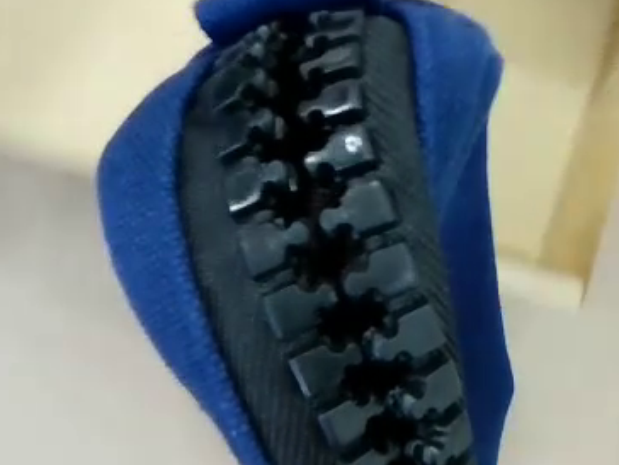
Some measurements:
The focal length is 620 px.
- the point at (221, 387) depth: 7.8 cm.
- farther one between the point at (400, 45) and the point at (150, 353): The point at (150, 353).
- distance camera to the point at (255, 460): 8.0 cm.
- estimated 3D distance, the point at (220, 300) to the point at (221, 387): 1.1 cm.
